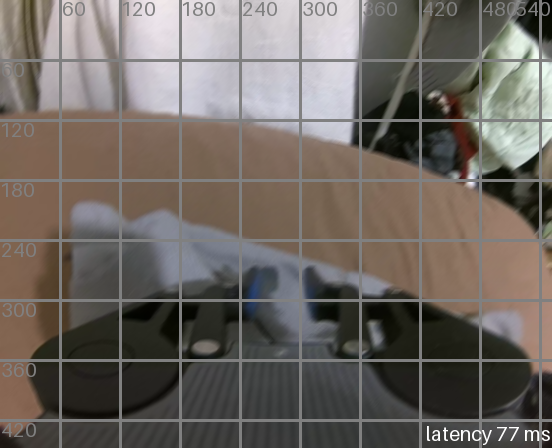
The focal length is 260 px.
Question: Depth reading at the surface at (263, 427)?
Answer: 1.7 inches

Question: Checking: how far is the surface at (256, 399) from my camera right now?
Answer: 2.0 inches

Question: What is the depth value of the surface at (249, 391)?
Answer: 2.0 inches

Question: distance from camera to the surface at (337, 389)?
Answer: 2.0 inches

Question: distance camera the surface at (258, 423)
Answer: 1.7 inches

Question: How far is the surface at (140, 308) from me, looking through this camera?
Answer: 3.3 inches

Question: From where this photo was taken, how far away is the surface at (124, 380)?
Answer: 1.9 inches

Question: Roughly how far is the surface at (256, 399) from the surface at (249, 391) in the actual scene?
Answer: 0.1 inches

